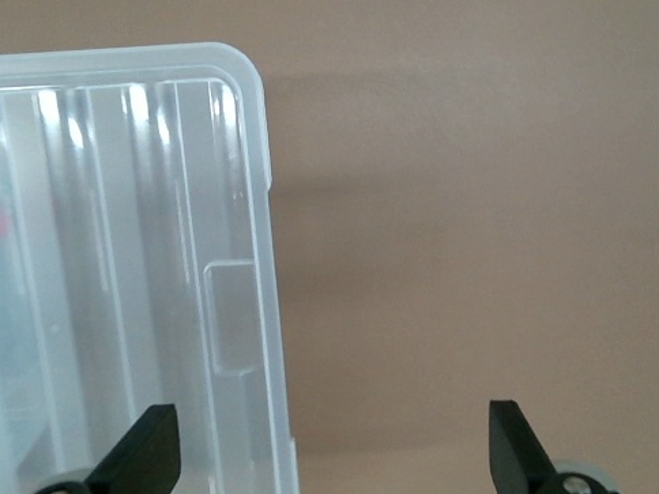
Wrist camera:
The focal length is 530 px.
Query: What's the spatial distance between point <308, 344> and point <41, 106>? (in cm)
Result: Somewhere around 34.2 centimeters.
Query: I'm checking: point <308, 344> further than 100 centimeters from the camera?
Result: No.
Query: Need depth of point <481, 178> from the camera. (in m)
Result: The depth is 0.537 meters.
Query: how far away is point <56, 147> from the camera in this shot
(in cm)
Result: I'd say 39.6 centimeters.
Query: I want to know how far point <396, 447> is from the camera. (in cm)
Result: 60.6 centimeters from the camera.
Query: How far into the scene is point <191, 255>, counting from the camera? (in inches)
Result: Close to 15.9 inches.
